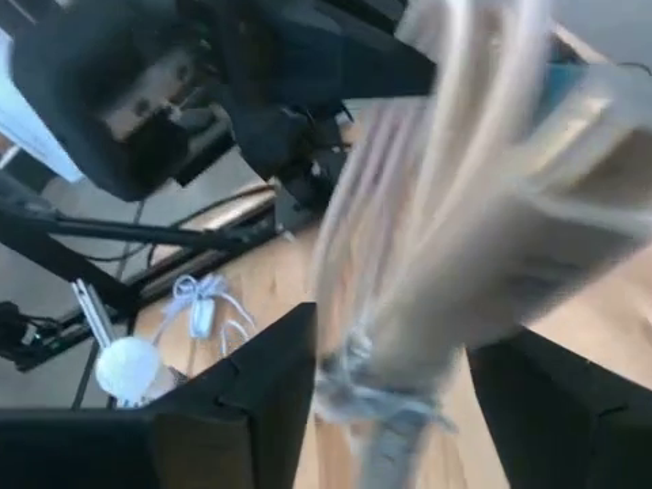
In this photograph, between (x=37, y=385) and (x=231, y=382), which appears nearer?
(x=231, y=382)

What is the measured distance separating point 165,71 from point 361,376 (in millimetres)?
123

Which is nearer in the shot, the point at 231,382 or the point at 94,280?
the point at 231,382

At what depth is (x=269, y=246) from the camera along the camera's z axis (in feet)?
2.15

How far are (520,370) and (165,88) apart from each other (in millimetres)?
143

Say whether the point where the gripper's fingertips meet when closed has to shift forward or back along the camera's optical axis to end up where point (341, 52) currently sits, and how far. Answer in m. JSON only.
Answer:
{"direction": "forward", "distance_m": 0.048}

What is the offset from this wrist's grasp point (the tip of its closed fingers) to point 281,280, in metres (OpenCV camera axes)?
(-0.075, 0.029, 0.488)

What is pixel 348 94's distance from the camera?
0.17m

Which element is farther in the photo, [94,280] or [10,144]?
[10,144]

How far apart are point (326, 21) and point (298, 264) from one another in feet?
1.50

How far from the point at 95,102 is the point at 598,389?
145 mm

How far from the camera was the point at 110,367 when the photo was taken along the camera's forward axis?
42.8cm

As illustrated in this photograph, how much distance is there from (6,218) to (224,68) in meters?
0.58

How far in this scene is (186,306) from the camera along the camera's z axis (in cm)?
66.6

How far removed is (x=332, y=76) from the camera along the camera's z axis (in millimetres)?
166

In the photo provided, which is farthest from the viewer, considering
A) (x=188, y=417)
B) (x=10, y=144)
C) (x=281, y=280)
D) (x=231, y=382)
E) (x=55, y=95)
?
(x=10, y=144)

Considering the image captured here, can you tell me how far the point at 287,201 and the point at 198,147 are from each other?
31.1 centimetres

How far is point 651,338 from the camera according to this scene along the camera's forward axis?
0.32 meters

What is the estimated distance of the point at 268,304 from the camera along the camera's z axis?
581 millimetres

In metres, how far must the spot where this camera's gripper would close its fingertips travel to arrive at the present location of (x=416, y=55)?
0.10

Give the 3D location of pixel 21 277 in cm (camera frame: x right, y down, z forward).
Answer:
(-184.7, 20.2, 276.3)

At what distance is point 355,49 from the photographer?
15.4cm

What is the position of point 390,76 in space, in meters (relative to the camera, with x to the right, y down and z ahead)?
(0.023, -0.060, 0.157)

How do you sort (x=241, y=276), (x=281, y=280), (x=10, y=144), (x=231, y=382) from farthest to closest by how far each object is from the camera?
(x=10, y=144), (x=241, y=276), (x=281, y=280), (x=231, y=382)

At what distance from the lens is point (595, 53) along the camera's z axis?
0.51 meters

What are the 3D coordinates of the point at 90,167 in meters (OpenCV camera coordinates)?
(-0.077, -0.025, 0.148)

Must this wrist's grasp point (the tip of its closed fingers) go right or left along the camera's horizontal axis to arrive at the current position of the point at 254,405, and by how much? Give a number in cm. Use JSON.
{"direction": "left", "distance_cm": 2.7}
